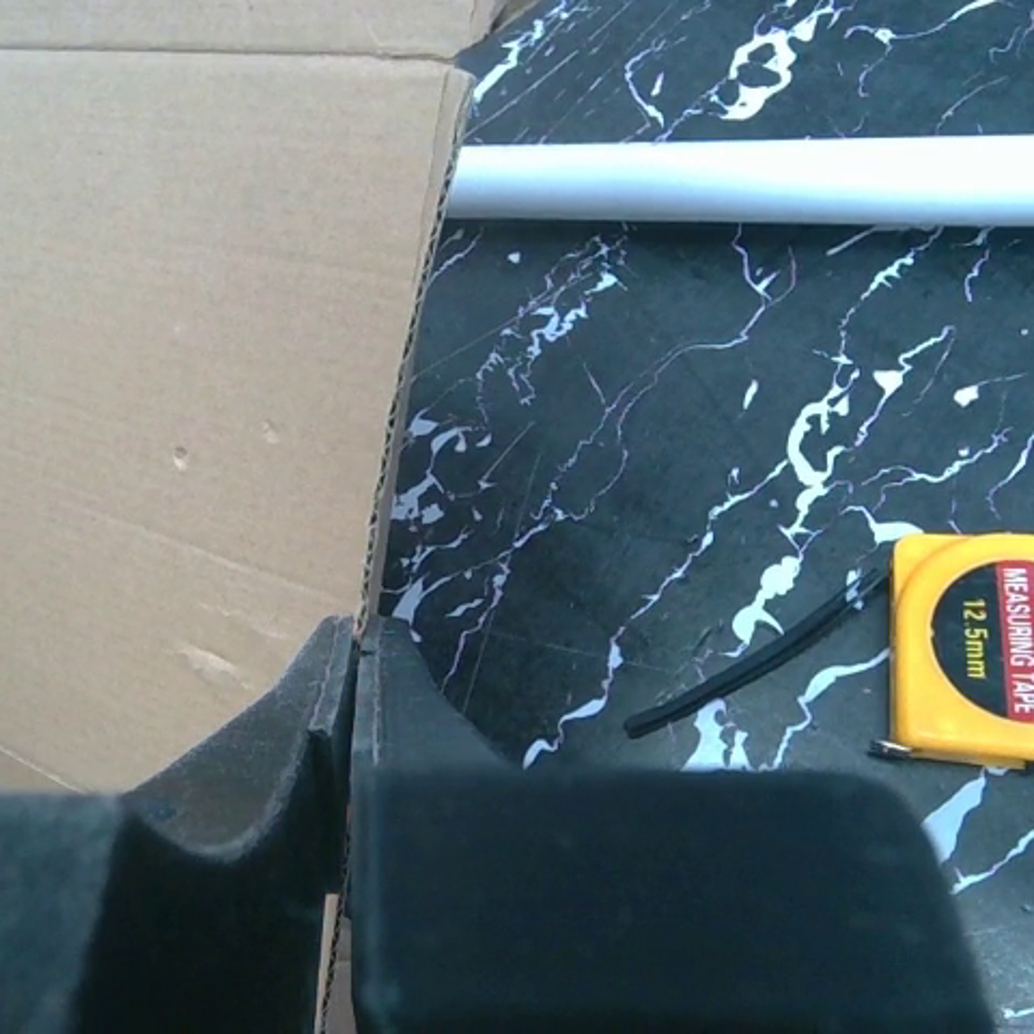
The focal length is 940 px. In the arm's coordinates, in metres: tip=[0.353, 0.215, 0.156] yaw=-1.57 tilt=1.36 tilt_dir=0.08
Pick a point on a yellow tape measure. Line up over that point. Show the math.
Yellow tape measure: pixel (1026, 647)
Going straight down, the gripper lands at: (536, 798)
Gap right in the picture ≈ 0.126 m
Gap up in the picture ≈ 0.021 m
Picture right, in the arm's axes = (cos(yaw), sin(yaw)) = (cos(-1.57), sin(-1.57)) = (0.001, -1.000)
Picture up, in the arm's axes = (-sin(yaw), cos(yaw)) = (1.000, 0.001)
Move = gap right × picture right + gap up × picture up = 0.126 × (0.001, -1.000) + 0.021 × (1.000, 0.001) = (0.021, -0.126) m
Goal = tip + move = (0.353, 0.215) + (0.021, -0.126) = (0.374, 0.089) m
Length of the move = √(0.021² + (-0.126)²) = 0.128 m
Lined up before the move (within 0.02 m)? 0.128 ≥ 0.02, so no
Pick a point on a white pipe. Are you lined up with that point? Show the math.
White pipe: pixel (828, 184)
Going straight down, the gripper lands at: (536, 798)
Gap right in the picture ≈ 0.111 m
Gap up in the picture ≈ 0.171 m
Picture right, in the arm's axes = (cos(yaw), sin(yaw)) = (cos(-1.57), sin(-1.57)) = (0.001, -1.000)
Picture up, in the arm's axes = (-sin(yaw), cos(yaw)) = (1.000, 0.001)
Move = gap right × picture right + gap up × picture up = 0.111 × (0.001, -1.000) + 0.171 × (1.000, 0.001) = (0.171, -0.111) m
Goal = tip + move = (0.353, 0.215) + (0.171, -0.111) = (0.524, 0.104) m
Length of the move = √(0.171² + (-0.111)²) = 0.204 m
Lined up (within 0.02 m)? 0.204 ≥ 0.02, so no
